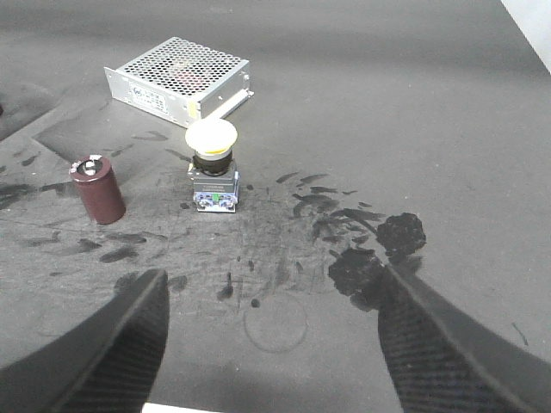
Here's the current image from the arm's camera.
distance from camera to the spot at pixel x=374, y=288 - 0.318 meters
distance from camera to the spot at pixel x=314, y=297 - 0.311 meters
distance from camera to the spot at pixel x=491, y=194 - 0.393 meters
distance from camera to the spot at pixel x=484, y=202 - 0.385 meters
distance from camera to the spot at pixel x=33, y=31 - 0.602 meters
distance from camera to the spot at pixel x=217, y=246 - 0.342 meters
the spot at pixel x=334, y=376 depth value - 0.272 meters
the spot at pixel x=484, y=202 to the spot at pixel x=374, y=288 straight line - 0.145 meters
